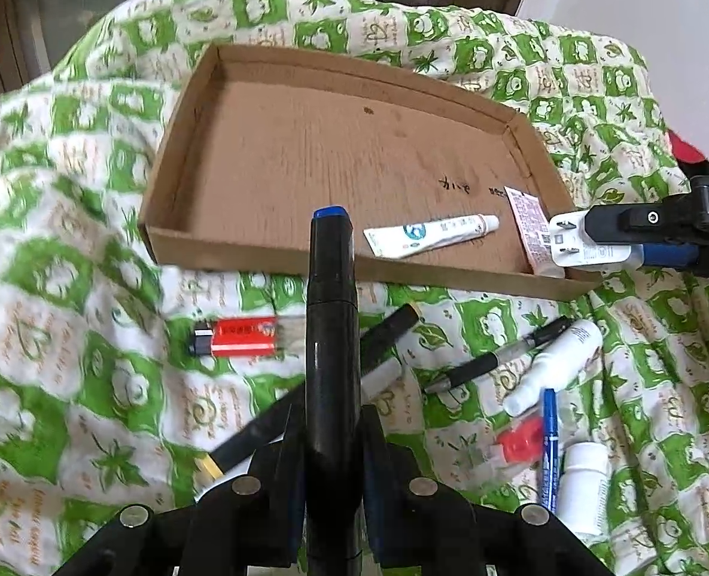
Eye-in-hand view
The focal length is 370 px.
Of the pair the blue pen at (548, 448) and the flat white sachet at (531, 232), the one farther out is the flat white sachet.
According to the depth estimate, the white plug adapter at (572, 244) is 17 centimeters from the camera.
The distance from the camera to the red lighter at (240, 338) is 18 centimeters.
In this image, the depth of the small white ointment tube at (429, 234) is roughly 23 centimeters.
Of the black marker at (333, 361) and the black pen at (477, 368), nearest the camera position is the black marker.
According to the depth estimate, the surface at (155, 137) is 22 centimeters from the camera.
